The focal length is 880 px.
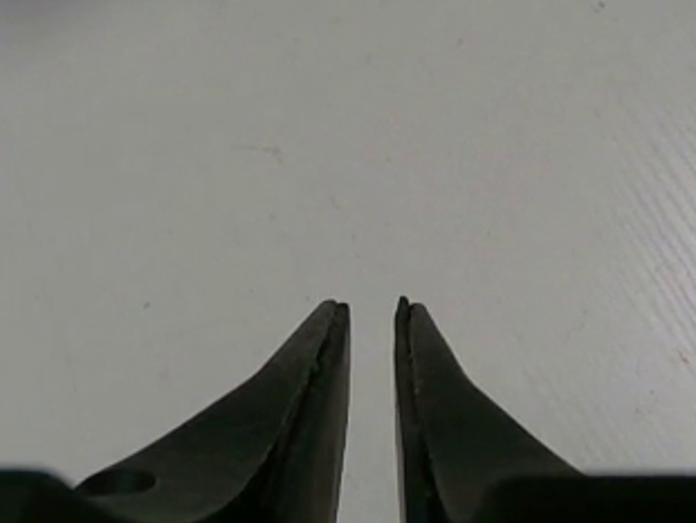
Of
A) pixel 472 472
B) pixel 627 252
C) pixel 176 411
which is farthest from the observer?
pixel 176 411

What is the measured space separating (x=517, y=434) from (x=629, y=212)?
8.06 inches

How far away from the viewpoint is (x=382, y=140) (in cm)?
32.9

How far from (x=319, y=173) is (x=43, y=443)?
0.501 feet

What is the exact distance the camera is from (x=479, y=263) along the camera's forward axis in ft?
0.98

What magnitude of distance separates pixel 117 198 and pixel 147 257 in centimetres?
3.3

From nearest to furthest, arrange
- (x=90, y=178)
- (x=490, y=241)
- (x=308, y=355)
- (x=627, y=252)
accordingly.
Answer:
1. (x=308, y=355)
2. (x=627, y=252)
3. (x=490, y=241)
4. (x=90, y=178)

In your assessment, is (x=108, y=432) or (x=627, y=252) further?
(x=108, y=432)

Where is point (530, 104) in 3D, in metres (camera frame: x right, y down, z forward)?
(0.065, -0.056, 0.307)

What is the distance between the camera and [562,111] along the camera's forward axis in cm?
30.1

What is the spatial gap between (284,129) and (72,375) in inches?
5.11

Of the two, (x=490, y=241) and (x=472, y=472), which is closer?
(x=472, y=472)

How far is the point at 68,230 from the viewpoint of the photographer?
38.5 cm

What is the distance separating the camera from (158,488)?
0.246ft

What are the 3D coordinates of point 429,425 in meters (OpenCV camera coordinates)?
(0.009, 0.017, 0.093)

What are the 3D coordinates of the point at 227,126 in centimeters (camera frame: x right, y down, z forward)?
(-4.9, -5.5, 36.3)

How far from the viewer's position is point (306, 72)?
354 mm

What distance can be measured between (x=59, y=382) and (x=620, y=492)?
354 millimetres

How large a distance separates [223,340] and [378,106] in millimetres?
106

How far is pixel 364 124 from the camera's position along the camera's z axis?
1.098 feet

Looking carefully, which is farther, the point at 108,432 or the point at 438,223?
the point at 108,432

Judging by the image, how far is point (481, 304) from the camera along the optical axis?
29.4cm

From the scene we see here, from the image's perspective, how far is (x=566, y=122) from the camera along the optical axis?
0.30 m
